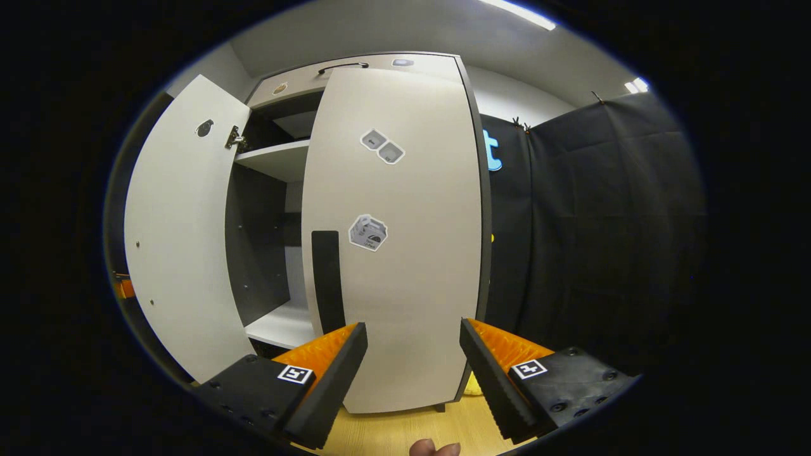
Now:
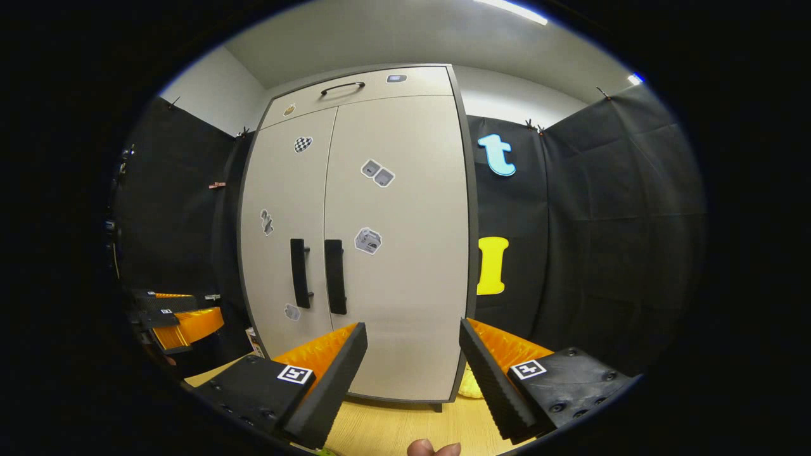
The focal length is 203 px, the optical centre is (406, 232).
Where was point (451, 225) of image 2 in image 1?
[464, 215]
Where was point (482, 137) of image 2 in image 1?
hidden
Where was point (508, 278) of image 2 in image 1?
[494, 274]
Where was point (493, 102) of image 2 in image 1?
[482, 99]
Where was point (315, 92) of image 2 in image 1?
[311, 71]
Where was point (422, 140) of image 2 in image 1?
[432, 122]
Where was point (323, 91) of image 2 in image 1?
[320, 70]
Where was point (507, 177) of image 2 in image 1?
[494, 171]
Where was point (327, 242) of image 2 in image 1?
[317, 233]
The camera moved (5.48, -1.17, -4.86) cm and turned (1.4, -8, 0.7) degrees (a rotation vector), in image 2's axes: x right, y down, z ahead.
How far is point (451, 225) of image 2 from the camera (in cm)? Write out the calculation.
In image 1: (464, 215)
Lens distortion: small
With the camera's turn undone = (464, 215) rotated by (-1.4, 8, -0.7) degrees = (496, 218)
Shift in x = 496 − 451 = 45 px
Pixels from centre = 496 − 406 = 90 px
Depth = (focal length × move right − pixels from centre × move ahead) / shift = (203 × 5.48 − 90 × (-4.86)) / 45 = (1112.44 − (-437.4)) / 45 = 1549.84 / 45 = 34.4 cm
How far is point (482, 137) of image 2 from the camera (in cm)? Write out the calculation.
In image 1: hidden, so can't triangulate
Depth by eye ≈ 104.5 cm
